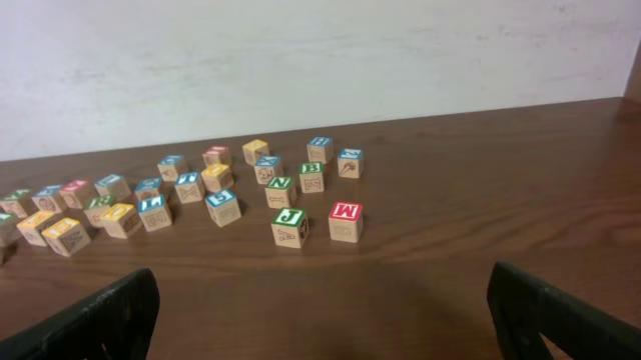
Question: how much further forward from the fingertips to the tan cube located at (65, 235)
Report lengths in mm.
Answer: about 233 mm

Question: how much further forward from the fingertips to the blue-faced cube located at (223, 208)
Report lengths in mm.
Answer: about 260 mm

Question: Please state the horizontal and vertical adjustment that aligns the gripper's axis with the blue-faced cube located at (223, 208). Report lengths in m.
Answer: left by 0.111 m and down by 0.119 m

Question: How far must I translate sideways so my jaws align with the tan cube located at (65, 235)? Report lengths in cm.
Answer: left by 28.9 cm

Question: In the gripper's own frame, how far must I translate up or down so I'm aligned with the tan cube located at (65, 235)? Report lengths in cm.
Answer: down by 14.1 cm

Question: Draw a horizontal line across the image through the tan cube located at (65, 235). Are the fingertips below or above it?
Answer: below

